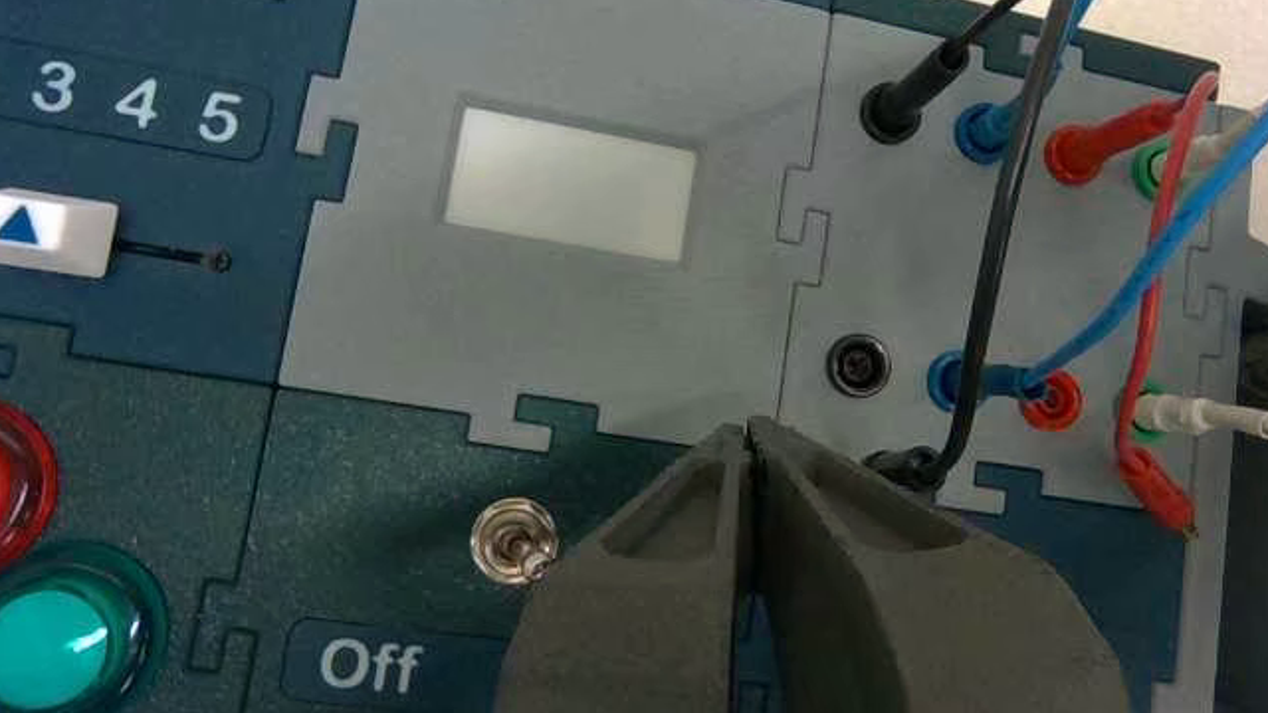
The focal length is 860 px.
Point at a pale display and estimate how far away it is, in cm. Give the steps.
Position in the image: (571, 181)
Endpoints: (453, 164), (689, 208)
Span in the image = √((689 − 453)² + (208 − 164)²) = 240 px
True span ≈ 4.8 cm
Distance = focal length × true span ÷ span in the image = 860 × 4.8 ÷ 240 = 17.2 cm
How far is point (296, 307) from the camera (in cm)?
16.2
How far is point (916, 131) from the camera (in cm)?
18.8
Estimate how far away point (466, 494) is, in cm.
16.4
